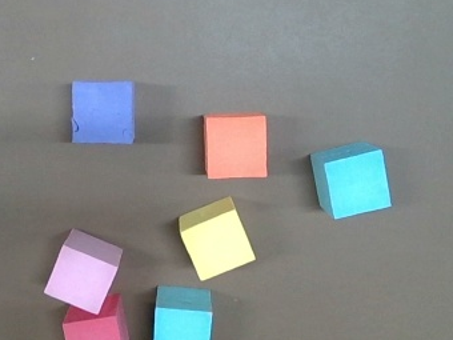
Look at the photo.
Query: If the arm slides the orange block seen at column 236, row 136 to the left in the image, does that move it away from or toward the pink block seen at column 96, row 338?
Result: Toward
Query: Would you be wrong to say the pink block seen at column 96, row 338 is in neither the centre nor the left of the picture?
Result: Yes
